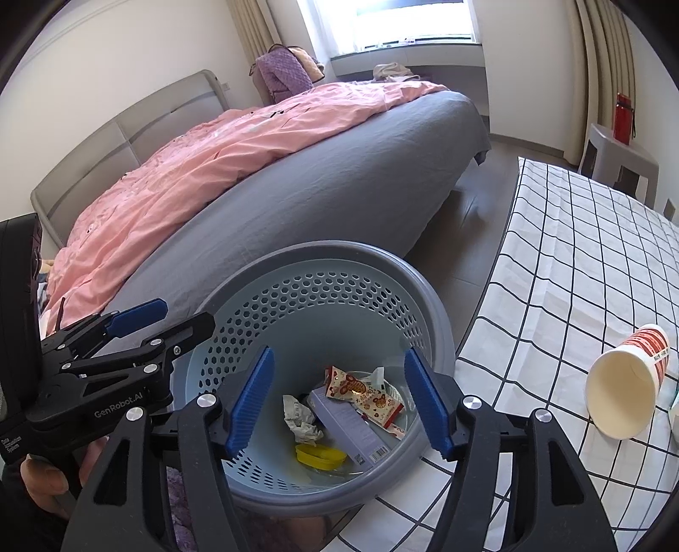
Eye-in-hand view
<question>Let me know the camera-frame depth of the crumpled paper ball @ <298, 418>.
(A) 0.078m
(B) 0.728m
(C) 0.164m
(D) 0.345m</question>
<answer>D</answer>
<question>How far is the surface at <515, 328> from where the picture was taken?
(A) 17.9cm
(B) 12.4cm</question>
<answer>A</answer>
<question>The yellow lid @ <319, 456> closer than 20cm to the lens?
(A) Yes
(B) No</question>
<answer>B</answer>
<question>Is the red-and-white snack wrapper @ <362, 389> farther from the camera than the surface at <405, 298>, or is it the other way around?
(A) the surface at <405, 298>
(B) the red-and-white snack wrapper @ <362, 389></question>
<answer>B</answer>
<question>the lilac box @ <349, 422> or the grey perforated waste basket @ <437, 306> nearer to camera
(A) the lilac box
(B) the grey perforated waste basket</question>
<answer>B</answer>
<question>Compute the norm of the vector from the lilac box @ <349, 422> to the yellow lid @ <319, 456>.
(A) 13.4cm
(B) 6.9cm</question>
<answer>B</answer>
